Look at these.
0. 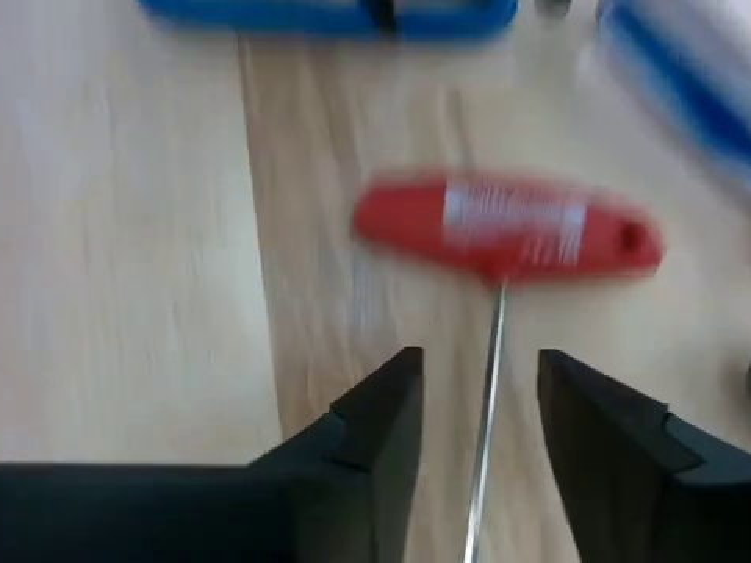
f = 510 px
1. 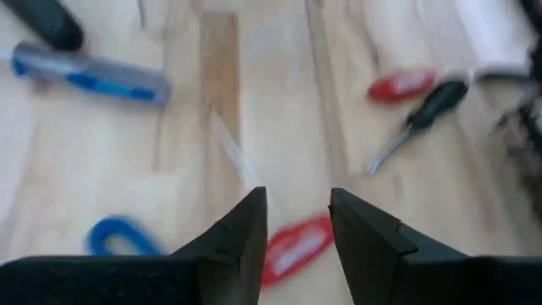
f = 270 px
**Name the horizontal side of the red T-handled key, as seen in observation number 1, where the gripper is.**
left

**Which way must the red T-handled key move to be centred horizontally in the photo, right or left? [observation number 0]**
left

